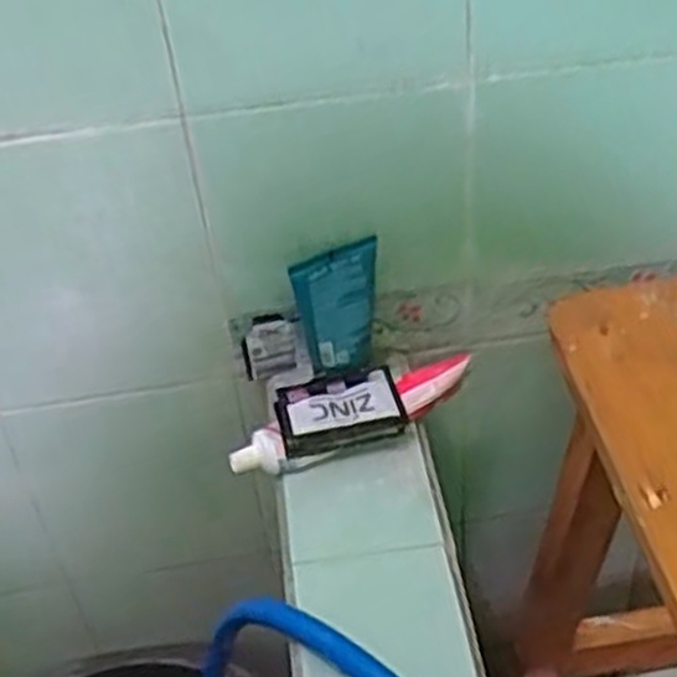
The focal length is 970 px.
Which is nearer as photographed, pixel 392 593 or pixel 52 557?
pixel 392 593

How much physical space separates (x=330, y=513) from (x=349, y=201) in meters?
0.230

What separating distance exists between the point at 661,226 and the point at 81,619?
0.709 meters

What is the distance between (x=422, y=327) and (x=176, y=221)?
0.227 m

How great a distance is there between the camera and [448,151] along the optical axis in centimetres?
70.0

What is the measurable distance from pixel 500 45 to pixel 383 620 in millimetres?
393

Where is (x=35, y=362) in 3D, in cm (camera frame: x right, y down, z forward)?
(-25.0, 2.0, 80.7)

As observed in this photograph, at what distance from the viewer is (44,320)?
2.571 ft

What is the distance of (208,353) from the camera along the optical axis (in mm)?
809

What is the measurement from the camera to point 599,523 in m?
0.633

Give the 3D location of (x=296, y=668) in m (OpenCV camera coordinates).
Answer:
(-0.026, 0.211, 0.630)

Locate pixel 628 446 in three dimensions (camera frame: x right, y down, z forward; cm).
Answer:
(14.5, 5.4, 48.7)

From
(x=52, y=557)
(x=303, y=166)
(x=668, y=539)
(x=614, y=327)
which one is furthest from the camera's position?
(x=52, y=557)

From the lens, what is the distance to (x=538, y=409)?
911 millimetres

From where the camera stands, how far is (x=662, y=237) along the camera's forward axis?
2.603ft

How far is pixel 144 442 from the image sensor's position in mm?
875

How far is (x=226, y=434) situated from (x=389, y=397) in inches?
7.50

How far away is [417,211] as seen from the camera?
0.732 meters

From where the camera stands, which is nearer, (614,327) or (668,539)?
(668,539)

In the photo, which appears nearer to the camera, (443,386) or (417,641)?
(417,641)

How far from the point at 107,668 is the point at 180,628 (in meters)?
0.095

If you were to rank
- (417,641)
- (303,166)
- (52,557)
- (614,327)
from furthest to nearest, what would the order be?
1. (52,557)
2. (303,166)
3. (417,641)
4. (614,327)

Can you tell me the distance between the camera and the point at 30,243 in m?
0.734
